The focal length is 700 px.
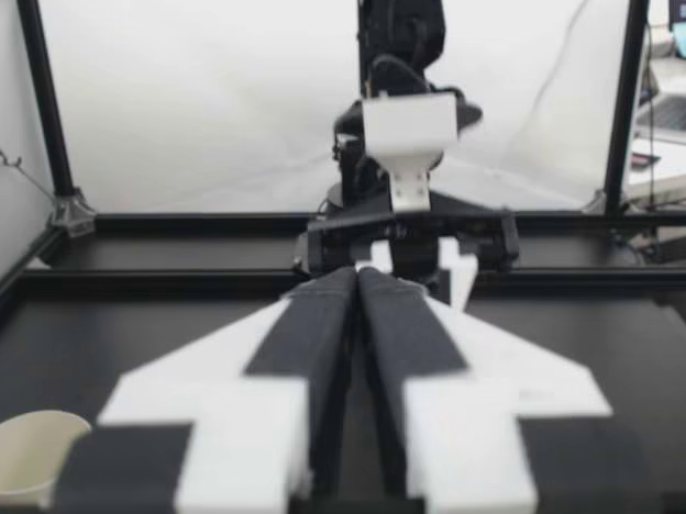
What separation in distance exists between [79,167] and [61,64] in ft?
0.437

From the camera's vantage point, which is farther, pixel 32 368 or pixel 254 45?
pixel 254 45

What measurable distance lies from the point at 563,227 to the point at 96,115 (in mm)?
613

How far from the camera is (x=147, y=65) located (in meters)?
0.875

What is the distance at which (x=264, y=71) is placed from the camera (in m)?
0.877

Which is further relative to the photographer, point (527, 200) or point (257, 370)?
point (527, 200)

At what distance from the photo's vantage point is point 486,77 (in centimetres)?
87.5

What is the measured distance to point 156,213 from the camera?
3.000 feet

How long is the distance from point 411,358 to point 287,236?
2.609 ft

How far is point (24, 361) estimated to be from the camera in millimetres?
650

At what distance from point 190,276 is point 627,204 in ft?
1.847

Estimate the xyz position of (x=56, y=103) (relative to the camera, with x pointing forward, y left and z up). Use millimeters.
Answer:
(885, 358, 192)

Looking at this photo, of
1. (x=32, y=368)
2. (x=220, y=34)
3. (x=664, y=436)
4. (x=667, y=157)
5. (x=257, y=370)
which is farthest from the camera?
(x=667, y=157)

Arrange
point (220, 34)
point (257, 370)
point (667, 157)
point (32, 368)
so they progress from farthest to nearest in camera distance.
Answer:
1. point (667, 157)
2. point (220, 34)
3. point (32, 368)
4. point (257, 370)

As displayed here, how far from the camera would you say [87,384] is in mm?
615

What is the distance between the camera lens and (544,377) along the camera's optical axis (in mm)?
69

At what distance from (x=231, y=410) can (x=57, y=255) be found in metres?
0.846

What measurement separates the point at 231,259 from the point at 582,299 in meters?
0.390

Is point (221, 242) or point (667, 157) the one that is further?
point (667, 157)

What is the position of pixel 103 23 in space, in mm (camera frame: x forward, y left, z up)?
(852, 288, 283)

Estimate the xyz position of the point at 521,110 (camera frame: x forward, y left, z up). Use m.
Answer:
(0.892, -0.229, 0.189)

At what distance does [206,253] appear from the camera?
0.833 metres

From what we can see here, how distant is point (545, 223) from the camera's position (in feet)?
2.913
